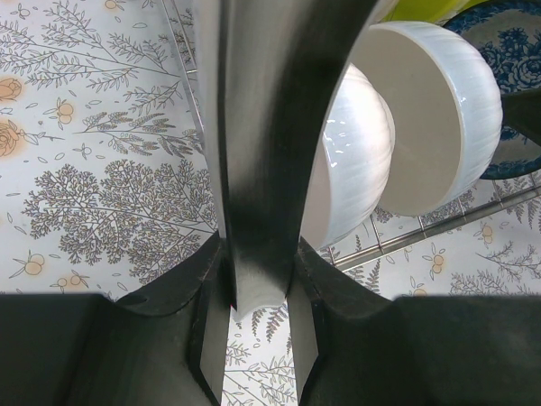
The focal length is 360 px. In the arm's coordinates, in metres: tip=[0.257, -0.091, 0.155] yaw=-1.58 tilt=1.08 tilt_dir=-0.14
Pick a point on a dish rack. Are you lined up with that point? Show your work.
Dish rack: pixel (536, 187)
Going straight down, the gripper lands at: (258, 235)
Offset right in the image: about 0.313 m
Offset up in the image: about 0.061 m
Image right, in the arm's axes = (cos(yaw), sin(yaw)) = (cos(-1.58), sin(-1.58)) = (-0.009, -1.000)
Image up, in the arm's axes = (-sin(yaw), cos(yaw)) = (1.000, -0.009)
Move = offset right * image right + offset up * image up = 0.313 * (-0.009, -1.000) + 0.061 * (1.000, -0.009) = (0.058, -0.314) m
New position = tip + move = (0.257, -0.091) + (0.058, -0.314) = (0.315, -0.405) m
Length of the move = sqrt(0.058^2 + (-0.314)^2) = 0.319 m
Lined up (within 0.02 m)? 0.319 >= 0.02, so no
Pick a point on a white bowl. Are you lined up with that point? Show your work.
White bowl: pixel (435, 83)
Going straight down, the gripper lands at: (258, 235)
Offset right in the image: about 0.086 m
Offset up in the image: about 0.075 m
Image right, in the arm's axes = (cos(yaw), sin(yaw)) = (cos(-1.58), sin(-1.58)) = (-0.009, -1.000)
Image up, in the arm's axes = (-sin(yaw), cos(yaw)) = (1.000, -0.009)
Move = offset right * image right + offset up * image up = 0.086 * (-0.009, -1.000) + 0.075 * (1.000, -0.009) = (0.074, -0.087) m
New position = tip + move = (0.257, -0.091) + (0.074, -0.087) = (0.331, -0.178) m
Length of the move = sqrt(0.074^2 + (-0.087)^2) = 0.114 m
Lined up (within 0.02 m)? 0.114 >= 0.02, so no
